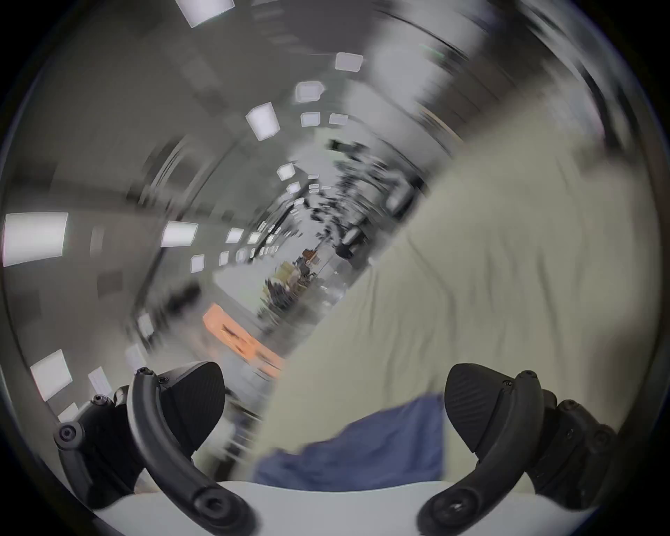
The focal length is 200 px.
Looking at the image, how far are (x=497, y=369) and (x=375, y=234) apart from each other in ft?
12.327

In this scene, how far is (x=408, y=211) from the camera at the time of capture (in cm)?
253.7

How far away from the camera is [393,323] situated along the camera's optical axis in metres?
0.543

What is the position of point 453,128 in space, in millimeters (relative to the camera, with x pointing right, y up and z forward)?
(801, 949, 963)

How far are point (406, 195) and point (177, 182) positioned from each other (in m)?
3.660

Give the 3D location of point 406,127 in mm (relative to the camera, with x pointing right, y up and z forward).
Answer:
(1069, 2128, 2367)

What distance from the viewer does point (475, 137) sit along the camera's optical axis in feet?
2.867

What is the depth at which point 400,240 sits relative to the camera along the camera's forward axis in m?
0.993

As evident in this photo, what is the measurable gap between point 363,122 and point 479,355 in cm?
388.4

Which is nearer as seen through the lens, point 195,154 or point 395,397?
point 395,397

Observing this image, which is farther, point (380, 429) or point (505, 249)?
point (505, 249)

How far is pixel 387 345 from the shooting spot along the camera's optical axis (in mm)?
489

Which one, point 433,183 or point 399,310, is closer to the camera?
point 399,310

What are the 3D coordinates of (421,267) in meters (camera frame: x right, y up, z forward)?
(0.296, 0.006, 0.638)

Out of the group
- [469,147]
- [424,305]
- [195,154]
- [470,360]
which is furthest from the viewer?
[195,154]

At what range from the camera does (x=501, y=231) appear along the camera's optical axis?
383mm

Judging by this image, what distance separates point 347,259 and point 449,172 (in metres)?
3.229

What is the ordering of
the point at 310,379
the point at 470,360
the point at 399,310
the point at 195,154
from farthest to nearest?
1. the point at 195,154
2. the point at 310,379
3. the point at 399,310
4. the point at 470,360

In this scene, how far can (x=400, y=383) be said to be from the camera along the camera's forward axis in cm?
35.3

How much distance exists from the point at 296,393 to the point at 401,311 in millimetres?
486

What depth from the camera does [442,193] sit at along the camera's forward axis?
0.916 m

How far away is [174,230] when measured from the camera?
3506 mm

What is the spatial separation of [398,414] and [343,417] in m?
0.158
